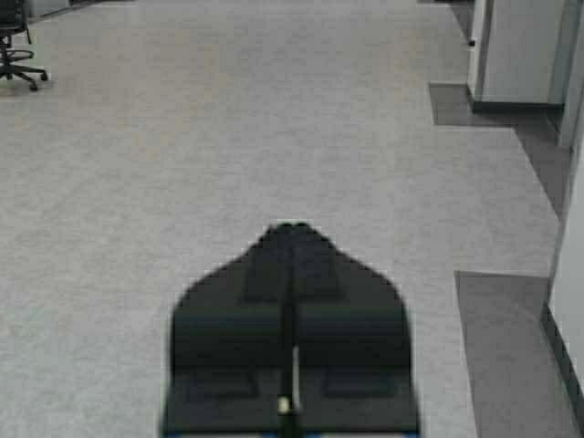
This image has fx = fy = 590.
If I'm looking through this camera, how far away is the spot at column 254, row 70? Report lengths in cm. 533 cm
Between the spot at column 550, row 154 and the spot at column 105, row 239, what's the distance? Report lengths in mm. 2448 mm
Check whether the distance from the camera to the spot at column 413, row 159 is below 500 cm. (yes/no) yes
